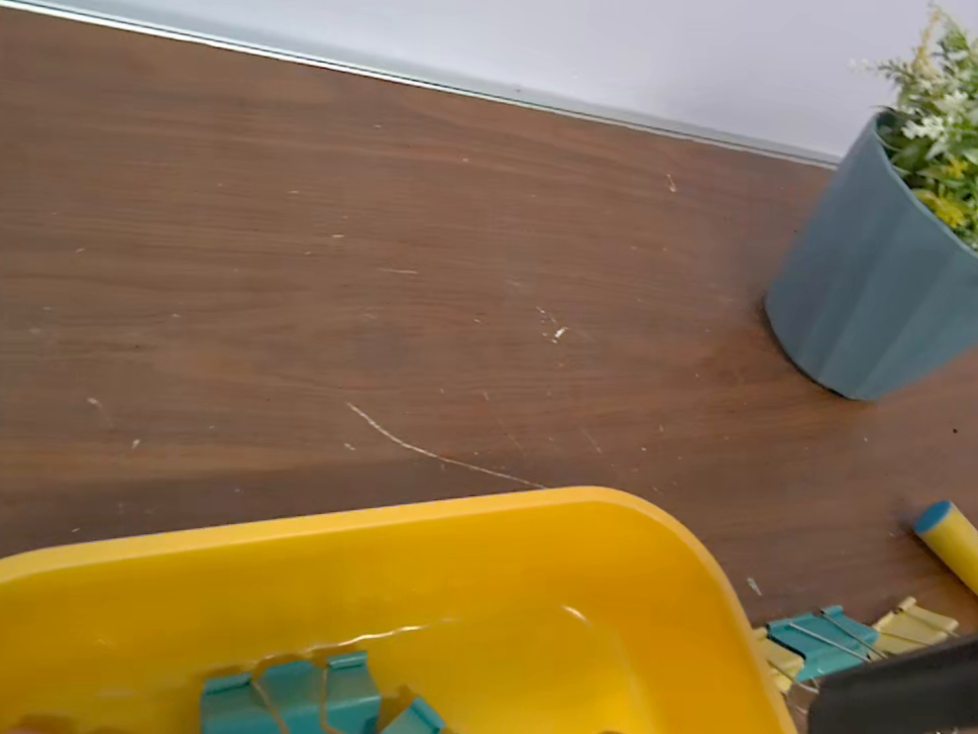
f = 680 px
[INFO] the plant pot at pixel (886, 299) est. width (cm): 11.5
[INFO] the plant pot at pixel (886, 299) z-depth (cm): 37.5
